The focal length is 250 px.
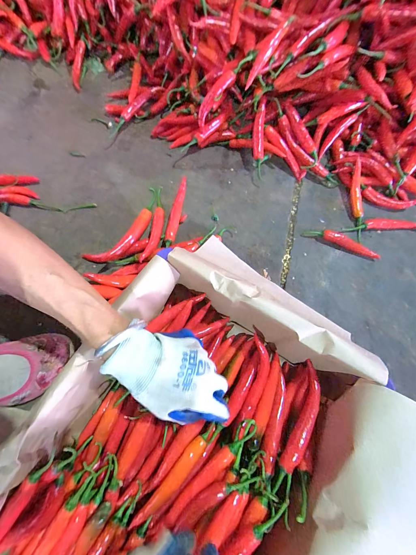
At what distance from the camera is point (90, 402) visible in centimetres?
35.7

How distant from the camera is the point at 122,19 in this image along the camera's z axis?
21.81 inches

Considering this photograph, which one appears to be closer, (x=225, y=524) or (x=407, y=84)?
(x=225, y=524)

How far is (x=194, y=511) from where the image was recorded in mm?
289

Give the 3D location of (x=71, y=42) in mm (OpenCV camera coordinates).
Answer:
(-315, -541, 575)

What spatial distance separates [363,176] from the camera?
49.2 centimetres

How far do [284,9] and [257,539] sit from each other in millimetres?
767

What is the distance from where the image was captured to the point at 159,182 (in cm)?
51.7

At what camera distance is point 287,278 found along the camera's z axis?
0.463 m

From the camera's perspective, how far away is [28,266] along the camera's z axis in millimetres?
242

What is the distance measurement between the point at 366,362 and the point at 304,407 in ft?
0.342

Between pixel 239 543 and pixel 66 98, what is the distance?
85.2cm

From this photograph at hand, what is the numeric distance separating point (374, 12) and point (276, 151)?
9.00 inches

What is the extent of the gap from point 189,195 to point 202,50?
0.930ft

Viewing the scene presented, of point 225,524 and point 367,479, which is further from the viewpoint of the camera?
point 225,524

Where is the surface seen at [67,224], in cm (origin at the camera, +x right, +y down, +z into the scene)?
(-27.8, -10.5, 49.4)

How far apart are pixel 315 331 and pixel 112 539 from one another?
343mm

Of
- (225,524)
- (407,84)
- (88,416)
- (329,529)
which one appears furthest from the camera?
(407,84)

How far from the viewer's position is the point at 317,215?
0.492 metres

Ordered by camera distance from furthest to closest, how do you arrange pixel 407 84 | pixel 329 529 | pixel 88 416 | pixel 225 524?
pixel 407 84, pixel 88 416, pixel 225 524, pixel 329 529

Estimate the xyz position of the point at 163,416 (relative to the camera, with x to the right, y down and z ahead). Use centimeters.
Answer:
(-4.8, 14.8, 26.5)

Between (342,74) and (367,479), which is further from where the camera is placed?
(342,74)

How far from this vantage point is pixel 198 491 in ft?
0.977
